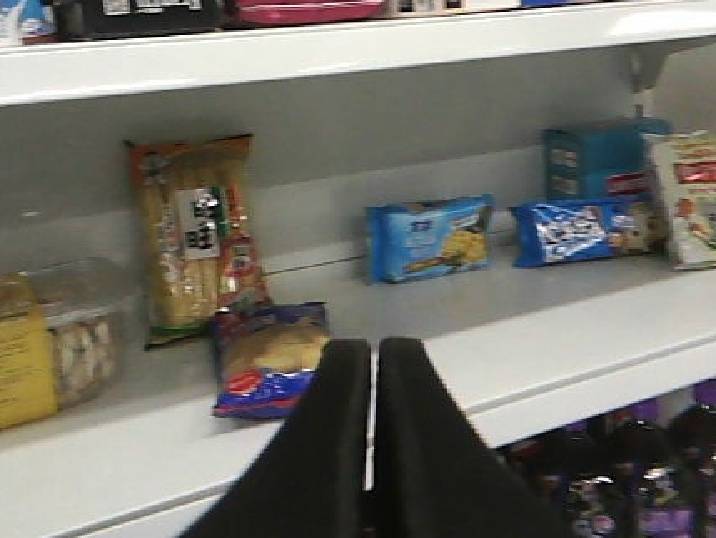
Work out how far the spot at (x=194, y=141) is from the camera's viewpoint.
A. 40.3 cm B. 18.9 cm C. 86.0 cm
C
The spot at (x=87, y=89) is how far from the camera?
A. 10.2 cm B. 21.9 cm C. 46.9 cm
C
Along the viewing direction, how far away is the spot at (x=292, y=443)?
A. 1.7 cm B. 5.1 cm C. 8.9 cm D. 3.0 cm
C
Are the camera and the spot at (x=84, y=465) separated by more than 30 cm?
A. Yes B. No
A
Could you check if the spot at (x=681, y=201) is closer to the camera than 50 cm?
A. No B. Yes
A
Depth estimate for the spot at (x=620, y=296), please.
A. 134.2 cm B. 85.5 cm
B
